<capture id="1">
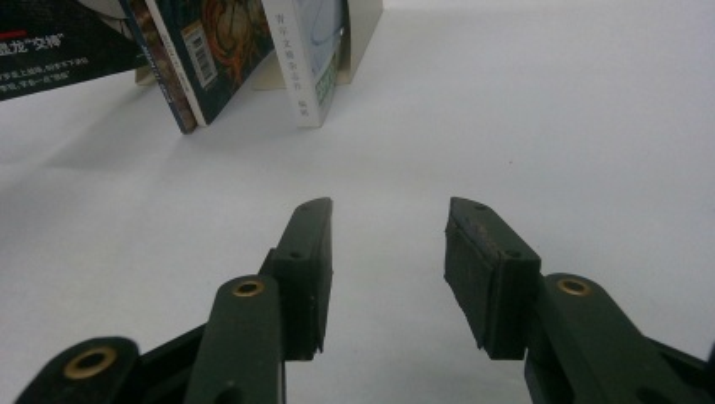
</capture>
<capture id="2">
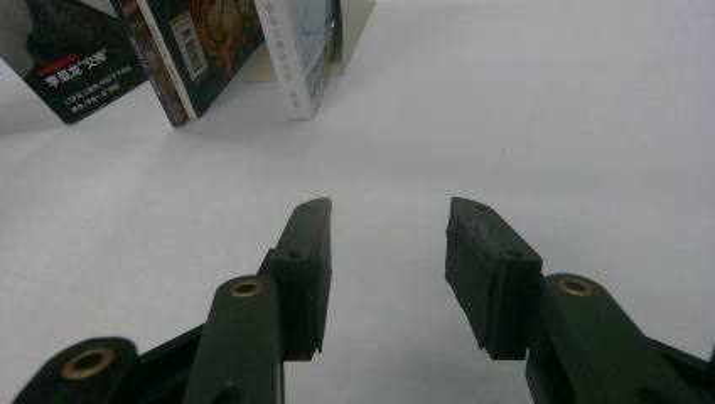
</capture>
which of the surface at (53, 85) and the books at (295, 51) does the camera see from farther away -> The surface at (53, 85)
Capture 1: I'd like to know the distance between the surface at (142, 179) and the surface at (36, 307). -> About 9.1 cm
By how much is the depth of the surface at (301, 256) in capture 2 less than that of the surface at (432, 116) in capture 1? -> 14.8 cm
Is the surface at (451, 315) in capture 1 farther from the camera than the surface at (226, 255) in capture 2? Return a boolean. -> False
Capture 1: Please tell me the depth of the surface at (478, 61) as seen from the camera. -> About 25.2 cm
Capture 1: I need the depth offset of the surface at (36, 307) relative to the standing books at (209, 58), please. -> About -7.4 cm
